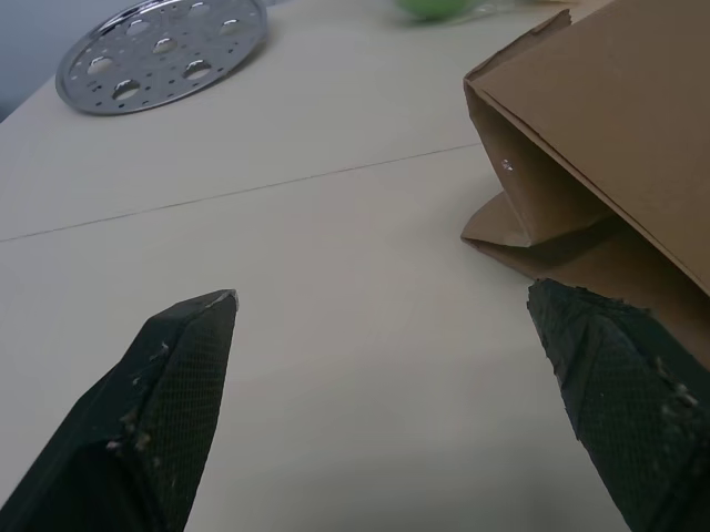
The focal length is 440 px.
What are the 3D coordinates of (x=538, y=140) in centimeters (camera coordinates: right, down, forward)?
(5.5, -3.9, 13.1)

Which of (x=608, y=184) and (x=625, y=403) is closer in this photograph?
(x=625, y=403)

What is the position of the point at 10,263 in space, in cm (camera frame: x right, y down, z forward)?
(-20.9, -0.2, 25.8)

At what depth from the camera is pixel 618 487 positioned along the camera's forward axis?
0.071 meters

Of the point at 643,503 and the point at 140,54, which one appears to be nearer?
the point at 643,503

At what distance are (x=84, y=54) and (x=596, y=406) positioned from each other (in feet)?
1.740

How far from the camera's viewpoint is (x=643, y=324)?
7.1cm

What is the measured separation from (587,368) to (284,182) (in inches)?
8.42

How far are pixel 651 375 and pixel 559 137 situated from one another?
89 millimetres

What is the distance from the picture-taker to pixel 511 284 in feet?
0.597

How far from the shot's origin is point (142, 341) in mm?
70

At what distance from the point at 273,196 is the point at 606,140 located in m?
0.177

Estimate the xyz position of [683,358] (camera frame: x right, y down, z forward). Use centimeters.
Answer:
(4.8, 1.3, 6.3)

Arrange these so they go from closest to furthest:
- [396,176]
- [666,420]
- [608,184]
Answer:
[666,420] → [608,184] → [396,176]

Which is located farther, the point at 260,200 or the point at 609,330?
the point at 260,200

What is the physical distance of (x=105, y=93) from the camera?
383 millimetres

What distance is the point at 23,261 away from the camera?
25.7 centimetres

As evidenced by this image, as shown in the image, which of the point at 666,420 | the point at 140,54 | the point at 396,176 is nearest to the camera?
the point at 666,420

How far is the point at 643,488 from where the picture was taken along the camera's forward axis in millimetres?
65

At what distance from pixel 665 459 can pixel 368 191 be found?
0.646 ft

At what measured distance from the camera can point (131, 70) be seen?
0.399 metres

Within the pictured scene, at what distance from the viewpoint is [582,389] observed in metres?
0.080

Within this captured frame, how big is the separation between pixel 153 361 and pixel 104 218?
246 millimetres
